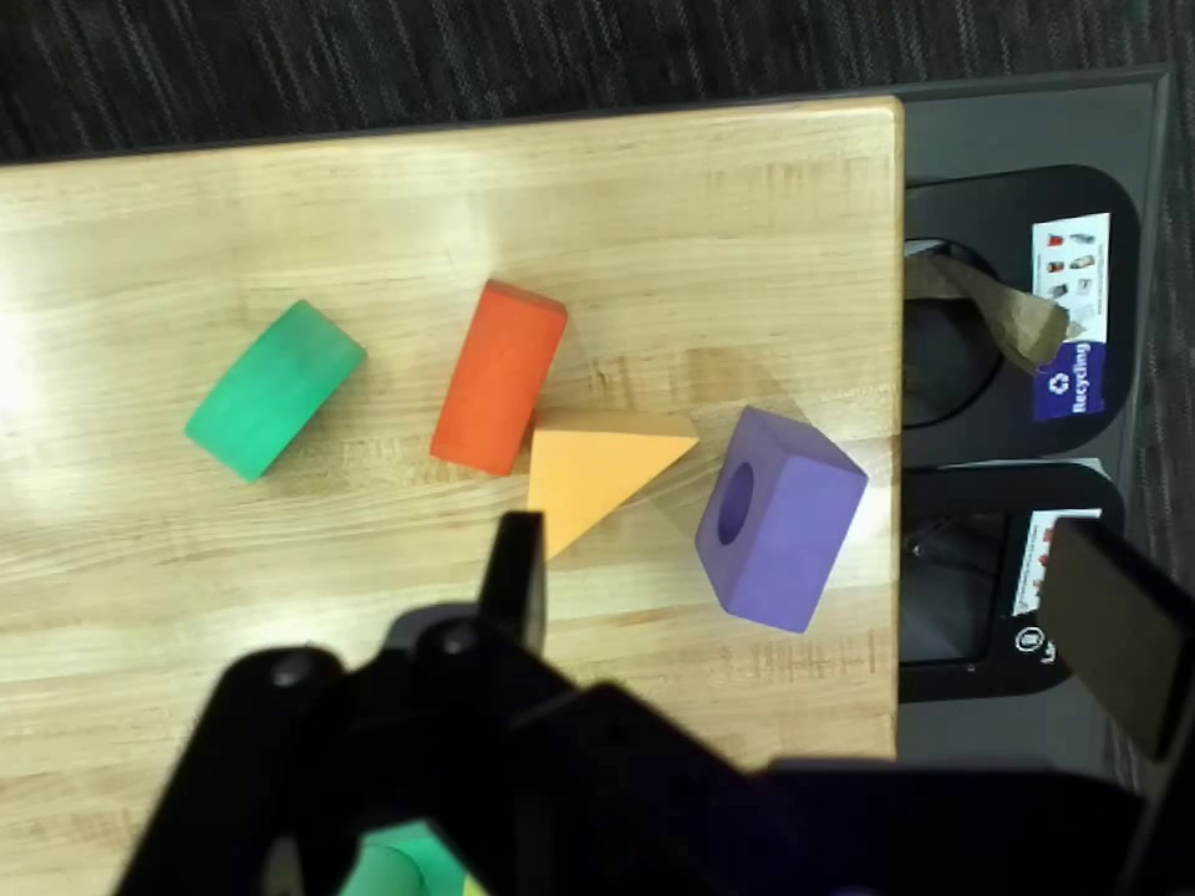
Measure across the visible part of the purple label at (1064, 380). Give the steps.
Real size ≈ 6.9 cm
Opposite edges: (1035, 380), (1101, 380)
Size in the image = 1101 − 1035 = 66 px
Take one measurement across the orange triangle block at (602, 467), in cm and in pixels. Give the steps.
Real size ≈ 5.1 cm
Opposite edges: (558, 411), (627, 499)
Size in the image = √((627 − 558)² + (499 − 411)²) = 112 px
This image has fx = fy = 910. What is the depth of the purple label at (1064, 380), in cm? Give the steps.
Depth = focal length × real size ÷ size in the image = 910 × 6.9 ÷ 66 = 95.1 cm
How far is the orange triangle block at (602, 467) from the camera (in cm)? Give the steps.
Depth = focal length × real size ÷ size in the image = 910 × 5.1 ÷ 112 = 41.4 cm
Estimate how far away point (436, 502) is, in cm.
43.9
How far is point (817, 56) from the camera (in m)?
1.353
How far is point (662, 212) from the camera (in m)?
0.412
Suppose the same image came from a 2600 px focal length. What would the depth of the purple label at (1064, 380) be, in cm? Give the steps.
Depth = focal length × real size ÷ size in the image = 2600 × 6.9 ÷ 66 = 271.8 cm
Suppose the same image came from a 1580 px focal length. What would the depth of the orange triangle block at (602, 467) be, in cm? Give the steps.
Depth = focal length × real size ÷ size in the image = 1580 × 5.1 ÷ 112 = 71.9 cm
